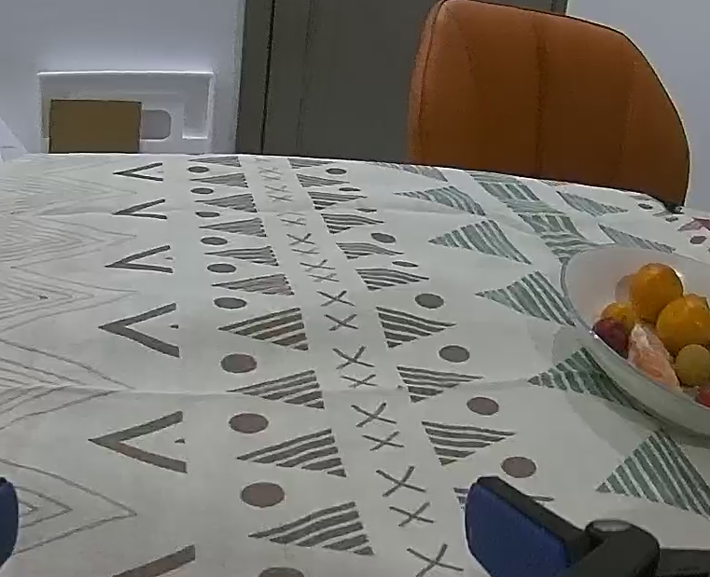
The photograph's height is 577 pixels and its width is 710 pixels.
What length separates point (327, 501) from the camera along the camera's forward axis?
0.284m

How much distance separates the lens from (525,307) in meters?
0.455

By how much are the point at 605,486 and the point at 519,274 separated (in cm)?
20.5

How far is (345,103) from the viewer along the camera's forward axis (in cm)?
182.9

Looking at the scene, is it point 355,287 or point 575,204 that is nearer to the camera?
point 355,287

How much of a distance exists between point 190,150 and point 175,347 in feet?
4.934

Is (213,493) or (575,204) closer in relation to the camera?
(213,493)

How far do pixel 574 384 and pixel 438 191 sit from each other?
0.274 meters

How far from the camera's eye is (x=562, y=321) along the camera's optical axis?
1.467 feet

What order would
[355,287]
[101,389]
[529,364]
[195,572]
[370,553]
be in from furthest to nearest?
[355,287] > [529,364] > [101,389] > [370,553] > [195,572]

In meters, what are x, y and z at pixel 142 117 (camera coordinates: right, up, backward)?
(-0.542, 0.449, -1.705)

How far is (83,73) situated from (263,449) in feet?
5.198

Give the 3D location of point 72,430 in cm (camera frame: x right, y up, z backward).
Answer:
(-12.7, -6.4, -29.1)

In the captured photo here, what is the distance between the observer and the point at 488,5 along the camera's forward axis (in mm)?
912

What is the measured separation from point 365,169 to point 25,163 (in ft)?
1.019

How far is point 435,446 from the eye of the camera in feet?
1.066

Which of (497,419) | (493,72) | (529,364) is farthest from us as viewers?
(493,72)

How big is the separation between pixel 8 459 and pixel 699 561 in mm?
270

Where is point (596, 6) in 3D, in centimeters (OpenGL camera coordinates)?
(66.2, 74.3, -166.0)

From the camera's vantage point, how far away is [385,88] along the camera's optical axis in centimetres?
182.7

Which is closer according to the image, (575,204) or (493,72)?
(575,204)

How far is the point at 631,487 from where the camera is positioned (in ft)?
1.034

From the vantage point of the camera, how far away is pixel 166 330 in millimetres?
364
